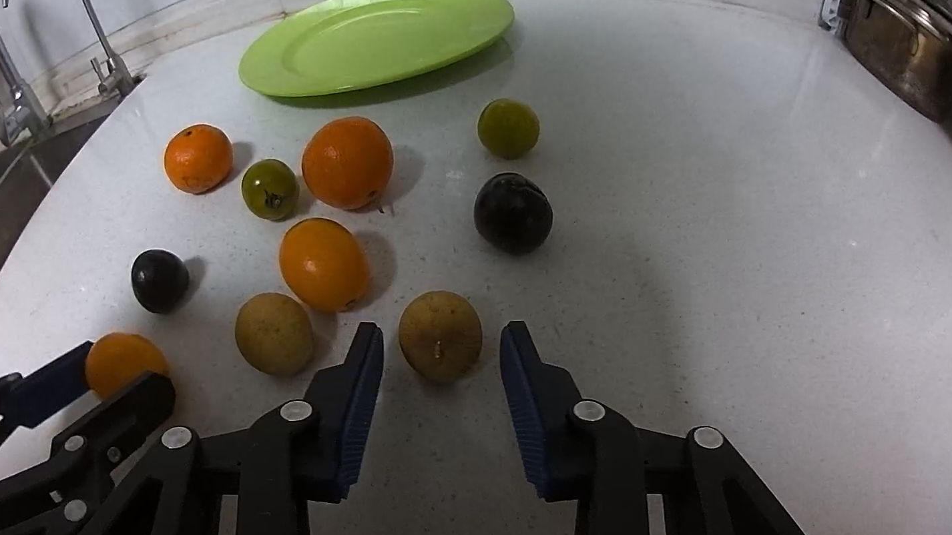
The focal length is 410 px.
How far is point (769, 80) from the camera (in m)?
0.235
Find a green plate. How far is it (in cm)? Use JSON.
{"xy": [377, 36], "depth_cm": 30.9}
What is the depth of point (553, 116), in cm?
21.5
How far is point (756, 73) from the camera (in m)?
0.241
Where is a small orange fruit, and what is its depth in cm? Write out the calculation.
Position in the image: (348, 159)
Endpoints: (327, 203), (369, 120)
Size in the image = sqrt((369 - 327)^2 + (203 - 120)^2) = 93 px
True size: about 3.9 cm
Distance = focal length * true size / size in the image = 410 * 3.9 / 93 = 17.2 cm
